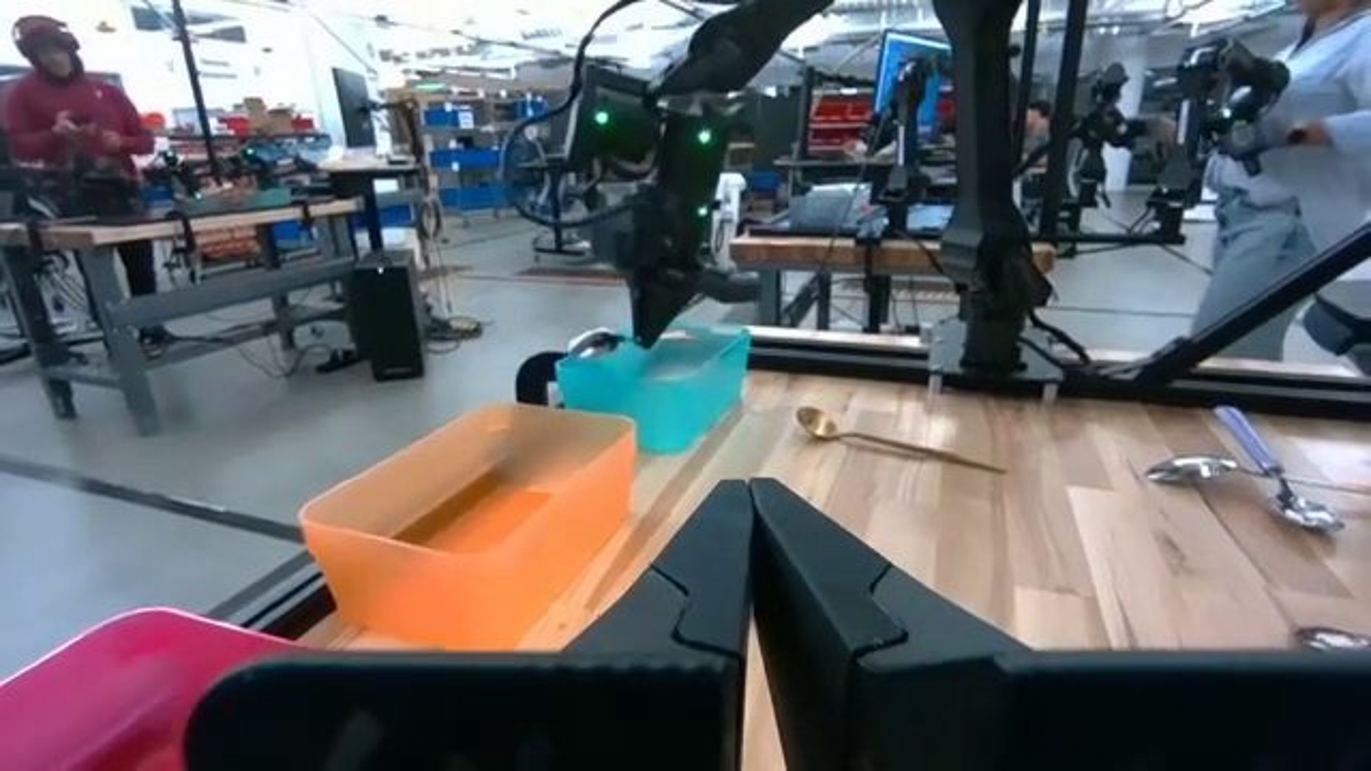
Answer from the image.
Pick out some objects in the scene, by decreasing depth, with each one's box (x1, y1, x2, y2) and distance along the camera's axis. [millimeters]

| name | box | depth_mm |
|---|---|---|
| computer monitor | [332, 69, 377, 148] | 4482 |
| black speaker box | [347, 251, 426, 381] | 3444 |
| gold spoon | [795, 407, 1005, 473] | 610 |
| teal plastic bin | [557, 328, 750, 454] | 565 |
| blue-handled utensil | [1215, 407, 1283, 478] | 536 |
| silver spoon | [1144, 456, 1371, 495] | 519 |
| silver spoon | [1215, 407, 1343, 531] | 464 |
| orange plastic bin | [300, 405, 636, 651] | 462 |
| wooden workbench | [523, 373, 1371, 771] | 434 |
| pink plastic bin | [0, 608, 298, 771] | 286 |

